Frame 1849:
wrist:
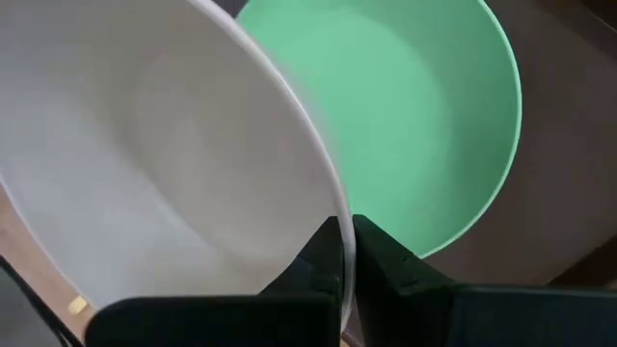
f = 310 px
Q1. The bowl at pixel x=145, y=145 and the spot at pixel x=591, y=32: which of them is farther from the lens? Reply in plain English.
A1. As for the bowl at pixel x=145, y=145 and the spot at pixel x=591, y=32, the farther away is the spot at pixel x=591, y=32.

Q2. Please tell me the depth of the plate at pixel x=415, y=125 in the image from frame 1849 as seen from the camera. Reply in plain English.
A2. From where the picture was taken, the plate at pixel x=415, y=125 in the image from frame 1849 is about 0.260 meters away.

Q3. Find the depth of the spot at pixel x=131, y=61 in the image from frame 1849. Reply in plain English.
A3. The distance between the lens and the spot at pixel x=131, y=61 in the image from frame 1849 is 0.135 meters.

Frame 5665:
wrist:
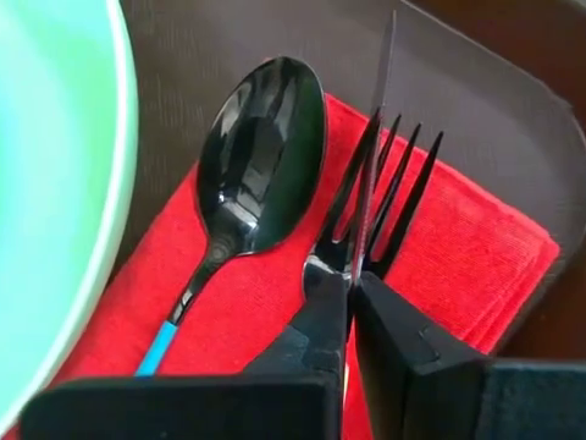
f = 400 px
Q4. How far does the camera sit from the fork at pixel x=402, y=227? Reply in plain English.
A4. By my estimate, the fork at pixel x=402, y=227 is 0.123 meters from the camera.

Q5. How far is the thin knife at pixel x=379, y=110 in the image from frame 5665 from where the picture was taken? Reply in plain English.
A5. By my estimate, the thin knife at pixel x=379, y=110 in the image from frame 5665 is 0.134 meters from the camera.

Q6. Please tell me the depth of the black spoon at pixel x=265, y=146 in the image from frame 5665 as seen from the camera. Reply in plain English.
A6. The image puts the black spoon at pixel x=265, y=146 in the image from frame 5665 at a depth of 0.129 meters.

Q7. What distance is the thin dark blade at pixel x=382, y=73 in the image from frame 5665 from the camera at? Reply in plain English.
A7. The distance between the camera and the thin dark blade at pixel x=382, y=73 in the image from frame 5665 comes out to 0.141 meters.

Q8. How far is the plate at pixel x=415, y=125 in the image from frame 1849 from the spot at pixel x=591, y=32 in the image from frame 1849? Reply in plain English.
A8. Straight-line distance, the plate at pixel x=415, y=125 in the image from frame 1849 to the spot at pixel x=591, y=32 in the image from frame 1849: 0.135 meters.

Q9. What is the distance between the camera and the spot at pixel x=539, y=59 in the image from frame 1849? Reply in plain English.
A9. The spot at pixel x=539, y=59 in the image from frame 1849 has a depth from the camera of 0.233 meters.

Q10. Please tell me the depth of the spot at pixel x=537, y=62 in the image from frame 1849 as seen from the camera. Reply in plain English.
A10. Seen from the camera, the spot at pixel x=537, y=62 in the image from frame 1849 lies at a depth of 0.233 meters.

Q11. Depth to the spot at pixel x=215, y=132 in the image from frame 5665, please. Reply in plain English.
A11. Relative to the camera, the spot at pixel x=215, y=132 in the image from frame 5665 sits at a depth of 0.137 meters.

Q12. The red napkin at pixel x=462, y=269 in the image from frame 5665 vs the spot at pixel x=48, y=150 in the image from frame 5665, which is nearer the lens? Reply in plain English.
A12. Between the red napkin at pixel x=462, y=269 in the image from frame 5665 and the spot at pixel x=48, y=150 in the image from frame 5665, the one that comes first in depth is the red napkin at pixel x=462, y=269 in the image from frame 5665.

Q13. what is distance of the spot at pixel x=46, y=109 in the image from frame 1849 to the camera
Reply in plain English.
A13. From where the picture was taken, the spot at pixel x=46, y=109 in the image from frame 1849 is about 0.139 meters away.

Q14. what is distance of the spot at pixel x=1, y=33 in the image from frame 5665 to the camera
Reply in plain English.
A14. From the lens, the spot at pixel x=1, y=33 in the image from frame 5665 is about 0.168 meters away.

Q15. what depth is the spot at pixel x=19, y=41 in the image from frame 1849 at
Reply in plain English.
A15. Looking through the camera, the spot at pixel x=19, y=41 in the image from frame 1849 is about 0.118 meters away.

